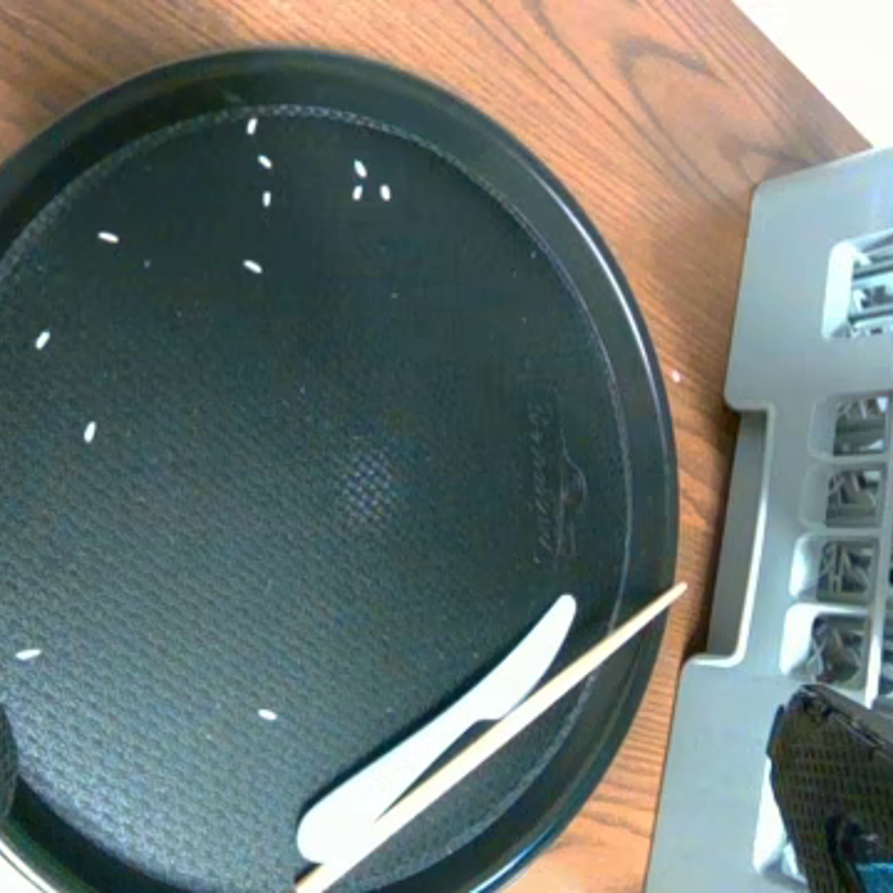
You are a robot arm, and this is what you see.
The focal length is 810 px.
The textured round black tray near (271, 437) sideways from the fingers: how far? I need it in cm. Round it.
Left 5 cm.

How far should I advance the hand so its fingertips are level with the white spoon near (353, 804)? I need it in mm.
158 mm.

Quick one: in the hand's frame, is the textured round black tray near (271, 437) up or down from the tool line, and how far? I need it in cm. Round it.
Down 6 cm.

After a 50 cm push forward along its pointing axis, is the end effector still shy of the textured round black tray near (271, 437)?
No.

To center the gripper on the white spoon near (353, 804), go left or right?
Left.

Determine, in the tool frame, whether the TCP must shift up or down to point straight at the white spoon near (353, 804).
Down.

